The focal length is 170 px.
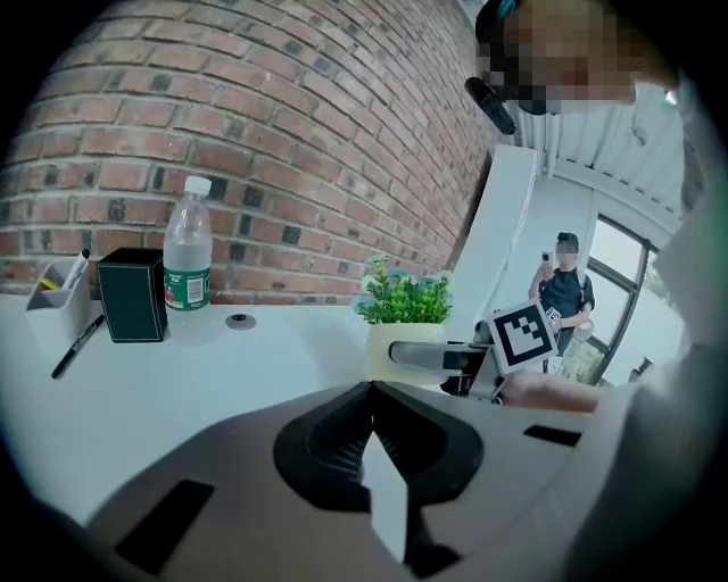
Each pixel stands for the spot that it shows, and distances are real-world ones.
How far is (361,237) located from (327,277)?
0.519 ft

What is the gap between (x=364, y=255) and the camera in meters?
0.539

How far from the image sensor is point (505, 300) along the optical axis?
5.081 ft

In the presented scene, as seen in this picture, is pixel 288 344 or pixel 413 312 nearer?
pixel 413 312

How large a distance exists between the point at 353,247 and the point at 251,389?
1.385ft

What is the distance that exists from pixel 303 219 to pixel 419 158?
46.3 centimetres

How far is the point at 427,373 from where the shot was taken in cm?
18.0

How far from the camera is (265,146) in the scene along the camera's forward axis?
24.1cm

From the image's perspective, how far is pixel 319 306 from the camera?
485 millimetres

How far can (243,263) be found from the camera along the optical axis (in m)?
0.319

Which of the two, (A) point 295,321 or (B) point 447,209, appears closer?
(A) point 295,321

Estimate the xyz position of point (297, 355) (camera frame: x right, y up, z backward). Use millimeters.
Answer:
(-119, -107, -274)

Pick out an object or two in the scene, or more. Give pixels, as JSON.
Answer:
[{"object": "black square box", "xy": [132, 297]}, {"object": "green label", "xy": [188, 290]}, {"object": "pale pen tray", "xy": [55, 299]}, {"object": "red brick wall", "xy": [284, 136]}]

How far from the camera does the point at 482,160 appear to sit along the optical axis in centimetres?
79.5

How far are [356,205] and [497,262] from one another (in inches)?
32.54

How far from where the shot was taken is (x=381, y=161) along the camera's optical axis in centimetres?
41.9

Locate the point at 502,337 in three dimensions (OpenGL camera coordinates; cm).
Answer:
(13.2, -4.3, -14.0)

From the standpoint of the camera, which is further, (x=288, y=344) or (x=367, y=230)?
(x=367, y=230)
